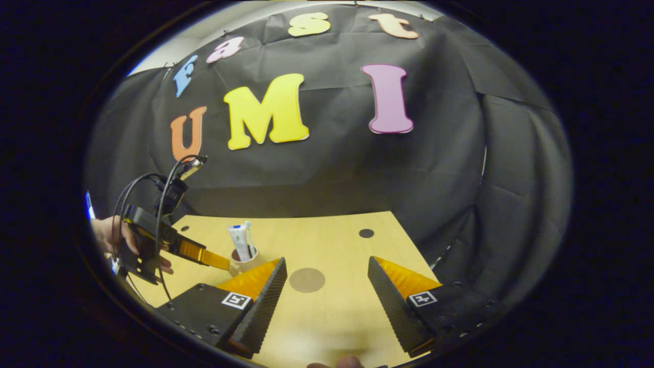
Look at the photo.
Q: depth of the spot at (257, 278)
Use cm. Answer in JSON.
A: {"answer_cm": 9.7}
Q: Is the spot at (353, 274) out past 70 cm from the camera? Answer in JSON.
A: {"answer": false}
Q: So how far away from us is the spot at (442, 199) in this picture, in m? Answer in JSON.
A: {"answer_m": 0.663}
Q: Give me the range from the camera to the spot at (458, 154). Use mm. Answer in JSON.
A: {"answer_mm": 581}
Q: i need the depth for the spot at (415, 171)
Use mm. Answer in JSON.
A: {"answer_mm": 626}
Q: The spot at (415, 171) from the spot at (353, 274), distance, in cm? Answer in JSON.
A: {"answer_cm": 51.8}
